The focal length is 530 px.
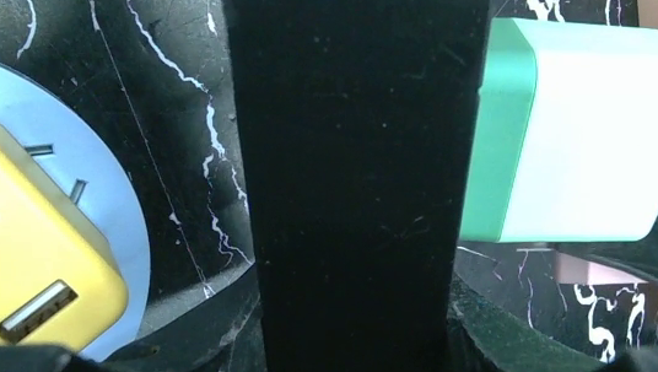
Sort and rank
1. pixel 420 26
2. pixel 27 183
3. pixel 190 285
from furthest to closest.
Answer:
pixel 190 285, pixel 27 183, pixel 420 26

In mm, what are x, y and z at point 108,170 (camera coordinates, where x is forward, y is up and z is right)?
(155, 5, -62)

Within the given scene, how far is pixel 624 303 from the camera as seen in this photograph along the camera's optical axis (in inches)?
13.40

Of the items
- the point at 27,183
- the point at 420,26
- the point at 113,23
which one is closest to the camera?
the point at 420,26

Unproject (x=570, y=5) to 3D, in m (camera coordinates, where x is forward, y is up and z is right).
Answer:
(0.258, 0.091, 0.121)

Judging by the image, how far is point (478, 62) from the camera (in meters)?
0.063

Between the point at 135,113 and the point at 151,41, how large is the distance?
22mm

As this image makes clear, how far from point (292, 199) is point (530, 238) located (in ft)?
0.190

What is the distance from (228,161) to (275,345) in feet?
0.338

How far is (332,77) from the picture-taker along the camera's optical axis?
6.4 cm

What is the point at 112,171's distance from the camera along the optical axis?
15.6cm

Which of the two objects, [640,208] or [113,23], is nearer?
[640,208]

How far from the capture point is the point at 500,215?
10.3 centimetres

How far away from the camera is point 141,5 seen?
0.521 feet

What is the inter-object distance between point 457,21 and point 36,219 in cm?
10.1

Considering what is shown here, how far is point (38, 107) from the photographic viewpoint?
143 millimetres

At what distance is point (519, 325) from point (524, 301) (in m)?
0.215

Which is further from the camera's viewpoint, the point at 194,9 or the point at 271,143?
the point at 194,9

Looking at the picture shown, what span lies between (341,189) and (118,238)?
110 mm

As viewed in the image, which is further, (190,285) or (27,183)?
(190,285)

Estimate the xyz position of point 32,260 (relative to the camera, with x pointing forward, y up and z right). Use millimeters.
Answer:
(119, -16, -64)

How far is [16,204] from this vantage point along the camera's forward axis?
11.6cm

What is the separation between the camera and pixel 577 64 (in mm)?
88
